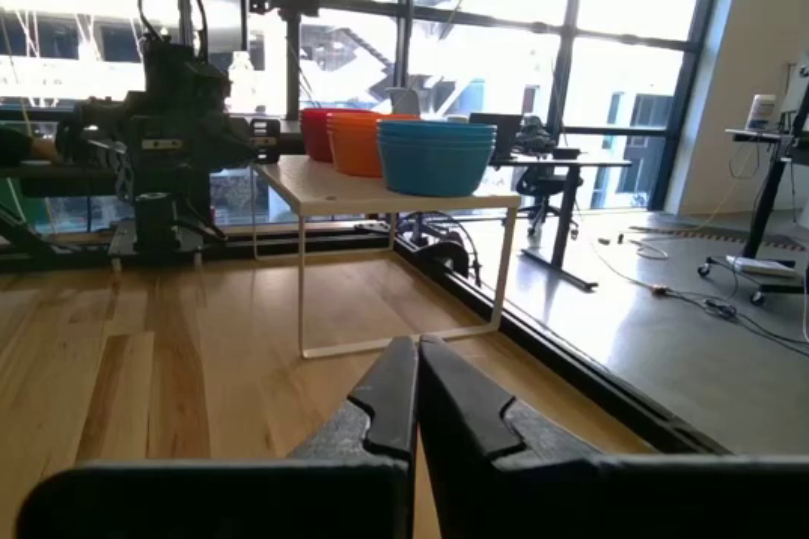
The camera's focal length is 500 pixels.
- Please work out how wide the blue bowl at (427, 170) is. Measure in inches. A rough figure will do.
= 2
- From this vantage point, how far off is the blue bowl at (427, 170)? Measure in inches. A rough figure will do.
= 19
- I'm curious how long the blue bowl at (427, 170) is. Measure in inches. A rough figure will do.
= 4
